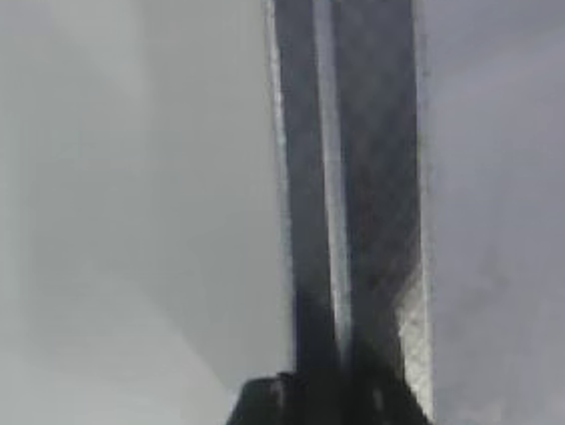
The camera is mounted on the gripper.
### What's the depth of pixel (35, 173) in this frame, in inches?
4.7

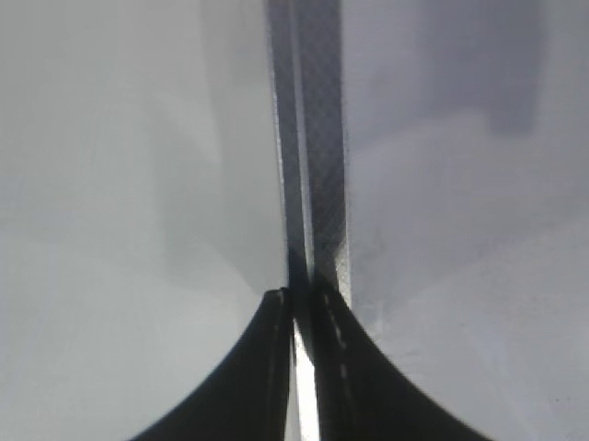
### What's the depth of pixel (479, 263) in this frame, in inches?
4.9

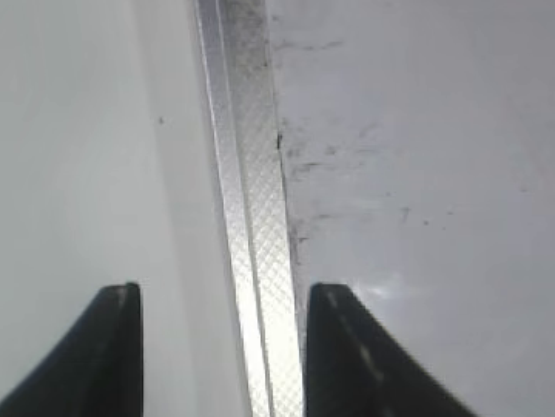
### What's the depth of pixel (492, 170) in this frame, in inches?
8.4

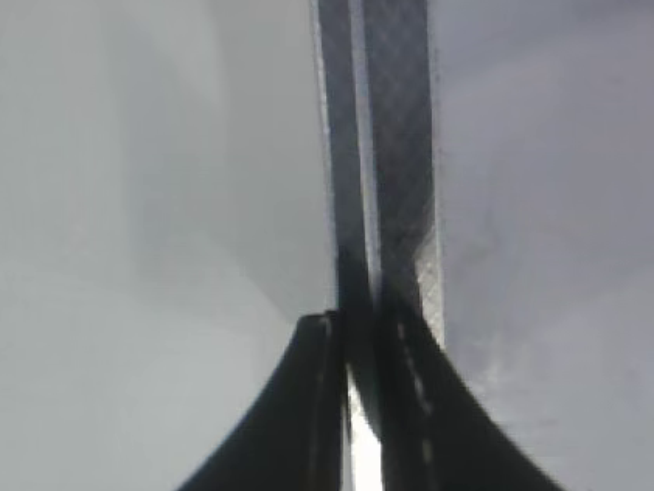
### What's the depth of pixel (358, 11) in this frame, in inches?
4.3

